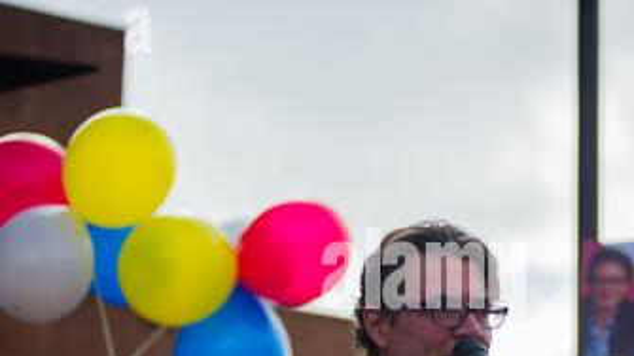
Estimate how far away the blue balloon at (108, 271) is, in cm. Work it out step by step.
Opposite edges: (110, 228), (107, 304)
True span ≈ 35.2 cm
Apparent span = √((110 - 107)² + (304 - 228)²) = 76 px
Focal length ≈ 2800 px
Distance from the camera = focal length × true span / apparent span = 2800 × 35.2 / 76 = 1296.8 cm
